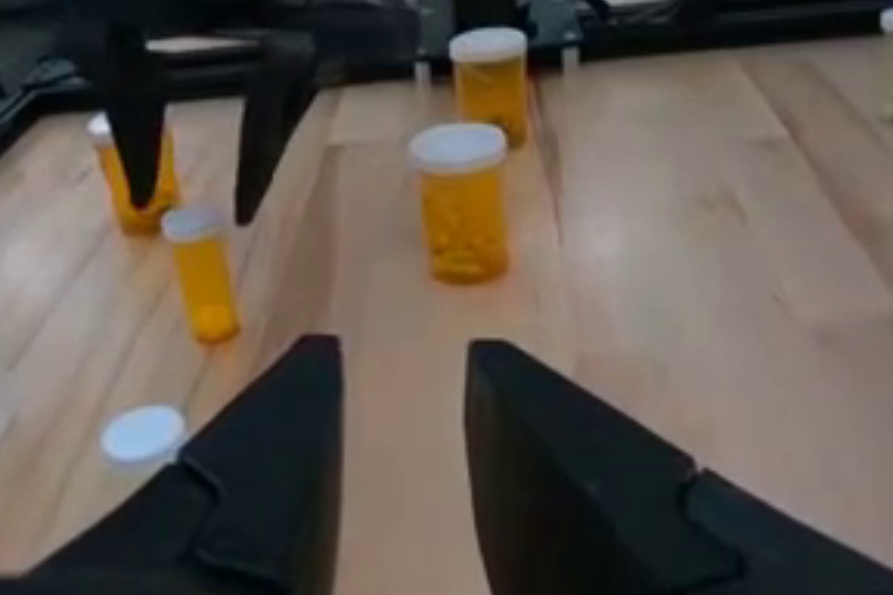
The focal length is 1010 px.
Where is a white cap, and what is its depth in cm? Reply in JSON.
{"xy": [463, 147], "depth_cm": 46.0}
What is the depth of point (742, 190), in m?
0.526
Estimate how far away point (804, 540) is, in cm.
6.4
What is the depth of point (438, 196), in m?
0.463
